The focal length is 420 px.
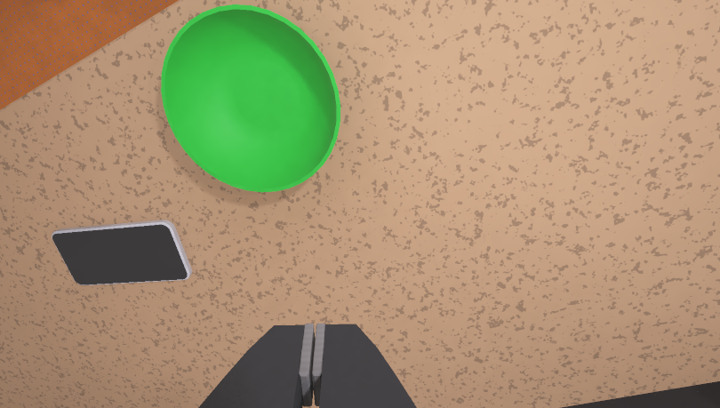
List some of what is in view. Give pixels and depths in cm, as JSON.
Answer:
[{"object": "bowl", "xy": [251, 98], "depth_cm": 35.1}, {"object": "phone", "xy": [124, 252], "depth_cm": 44.0}]

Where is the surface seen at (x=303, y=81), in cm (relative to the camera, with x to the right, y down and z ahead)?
(-4.5, -9.8, 33.8)

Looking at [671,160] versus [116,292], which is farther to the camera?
[116,292]

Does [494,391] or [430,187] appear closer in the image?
[430,187]

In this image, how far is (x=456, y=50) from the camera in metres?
0.315

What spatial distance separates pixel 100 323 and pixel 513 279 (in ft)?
1.551

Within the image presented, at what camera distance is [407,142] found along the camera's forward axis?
1.154ft

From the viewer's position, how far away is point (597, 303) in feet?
1.286

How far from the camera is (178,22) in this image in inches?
13.24

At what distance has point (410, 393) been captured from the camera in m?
0.479

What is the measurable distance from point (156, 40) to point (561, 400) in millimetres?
524

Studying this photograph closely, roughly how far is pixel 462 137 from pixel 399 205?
82mm

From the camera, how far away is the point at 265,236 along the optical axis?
1.358ft

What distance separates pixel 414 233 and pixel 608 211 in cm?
16.2

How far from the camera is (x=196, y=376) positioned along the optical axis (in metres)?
0.521

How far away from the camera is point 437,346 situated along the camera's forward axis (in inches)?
17.43

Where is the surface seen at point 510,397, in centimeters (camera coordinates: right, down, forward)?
(16.4, 21.0, 45.9)

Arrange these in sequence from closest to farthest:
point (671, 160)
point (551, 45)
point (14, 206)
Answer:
point (551, 45), point (671, 160), point (14, 206)
